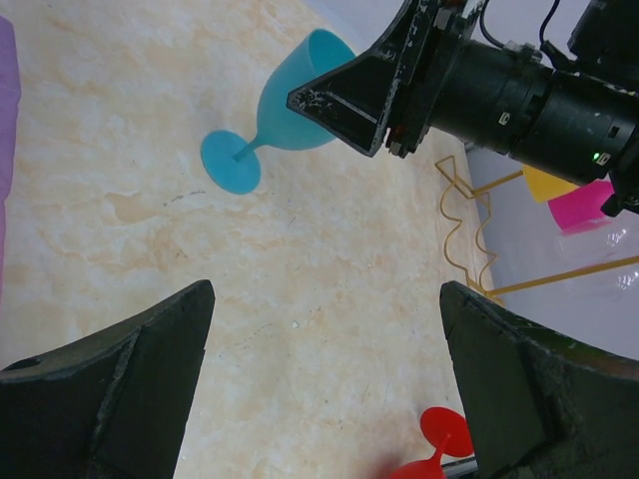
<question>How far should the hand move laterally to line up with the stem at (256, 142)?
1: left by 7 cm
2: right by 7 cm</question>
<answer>1: left by 7 cm</answer>
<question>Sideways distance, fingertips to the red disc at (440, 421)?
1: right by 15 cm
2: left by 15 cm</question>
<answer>1: right by 15 cm</answer>
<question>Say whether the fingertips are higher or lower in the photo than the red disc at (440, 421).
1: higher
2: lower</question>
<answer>1: higher</answer>
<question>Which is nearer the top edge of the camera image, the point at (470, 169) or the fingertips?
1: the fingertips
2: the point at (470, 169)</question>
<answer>2: the point at (470, 169)</answer>
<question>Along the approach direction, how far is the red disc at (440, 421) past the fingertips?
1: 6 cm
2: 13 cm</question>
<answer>1: 6 cm</answer>
